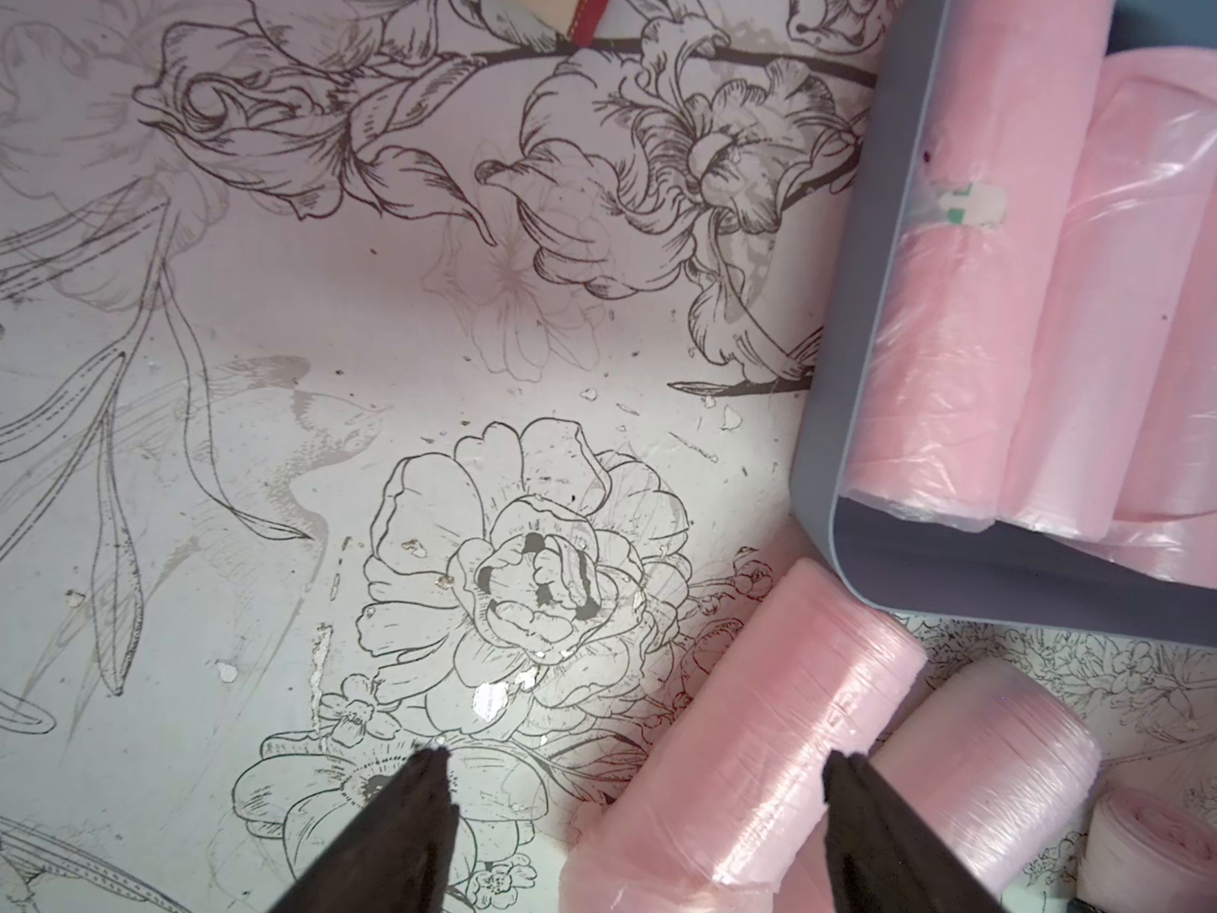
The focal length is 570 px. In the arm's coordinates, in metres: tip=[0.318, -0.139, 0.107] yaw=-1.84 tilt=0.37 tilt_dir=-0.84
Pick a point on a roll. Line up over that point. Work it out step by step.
Roll: at (672, 872)
Where the gripper would land: (584, 579)
Gap right in the image ≈ 0.019 m
Gap up in the image ≈ -0.069 m
Image right, in the arm's axes = (cos(yaw), sin(yaw)) = (cos(-1.84), sin(-1.84)) = (-0.266, -0.964)
Image up, in the arm's axes = (-sin(yaw), cos(yaw)) = (0.964, -0.266)
Move = gap right × image right + gap up × image up = 0.019 × (-0.266, -0.964) + (-0.069) × (0.964, -0.266) = (-0.072, 0.000) m
New position = tip + move = (0.318, -0.139) + (-0.072, 0.000) = (0.246, -0.139) m
Distance to move = √((-0.072)² + 0.000²) = 0.072 m
Lined up to begin with (within 0.02 m)? 0.072 ≥ 0.02, so no
